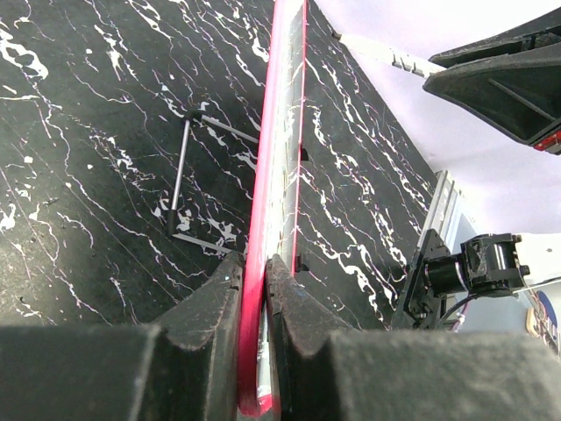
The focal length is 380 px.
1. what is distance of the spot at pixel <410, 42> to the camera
70.8cm.
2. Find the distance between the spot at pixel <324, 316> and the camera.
8.1cm.
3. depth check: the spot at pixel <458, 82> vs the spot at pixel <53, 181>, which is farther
The spot at pixel <53, 181>.
